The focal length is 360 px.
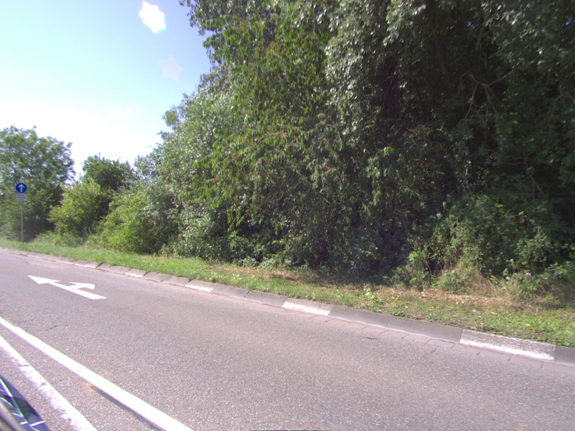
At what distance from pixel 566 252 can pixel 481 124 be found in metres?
3.69

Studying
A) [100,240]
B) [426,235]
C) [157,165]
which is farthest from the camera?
[100,240]

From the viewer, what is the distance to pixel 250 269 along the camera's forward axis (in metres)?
11.4

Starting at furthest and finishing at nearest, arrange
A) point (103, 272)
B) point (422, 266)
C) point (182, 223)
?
point (182, 223), point (103, 272), point (422, 266)

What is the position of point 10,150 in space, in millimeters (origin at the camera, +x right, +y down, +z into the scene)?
(-24420, -5605, 32011)

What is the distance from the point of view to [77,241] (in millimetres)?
21062

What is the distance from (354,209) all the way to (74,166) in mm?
33778

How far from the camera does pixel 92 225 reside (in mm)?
22935

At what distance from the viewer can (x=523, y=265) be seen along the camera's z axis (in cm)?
755

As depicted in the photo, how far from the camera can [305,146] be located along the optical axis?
996cm

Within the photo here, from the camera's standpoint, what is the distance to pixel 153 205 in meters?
15.6

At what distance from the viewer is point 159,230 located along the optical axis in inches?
629

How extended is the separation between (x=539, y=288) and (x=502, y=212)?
178 centimetres

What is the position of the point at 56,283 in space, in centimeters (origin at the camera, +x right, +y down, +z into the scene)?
(-564, 161, 884)

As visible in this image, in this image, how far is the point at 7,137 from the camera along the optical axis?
103 ft

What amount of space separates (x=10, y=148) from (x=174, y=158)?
26590 millimetres

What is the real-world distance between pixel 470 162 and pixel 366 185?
2.82m

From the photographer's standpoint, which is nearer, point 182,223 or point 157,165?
point 182,223

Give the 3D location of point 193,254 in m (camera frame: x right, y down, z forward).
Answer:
(-3.73, 1.50, 14.39)

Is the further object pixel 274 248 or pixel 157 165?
pixel 157 165

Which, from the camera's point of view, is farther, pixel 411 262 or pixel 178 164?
pixel 178 164

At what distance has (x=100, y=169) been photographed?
122ft

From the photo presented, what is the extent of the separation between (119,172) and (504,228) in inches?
1608
